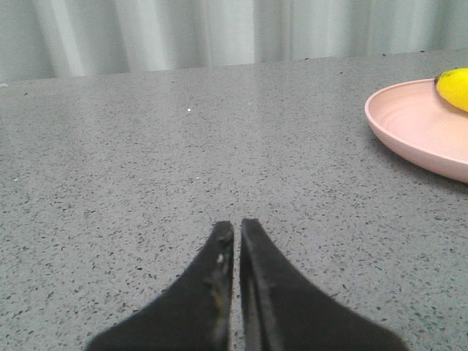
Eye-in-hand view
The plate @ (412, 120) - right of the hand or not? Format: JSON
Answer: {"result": true}
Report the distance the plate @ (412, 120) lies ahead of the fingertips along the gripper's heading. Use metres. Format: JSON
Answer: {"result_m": 0.243}
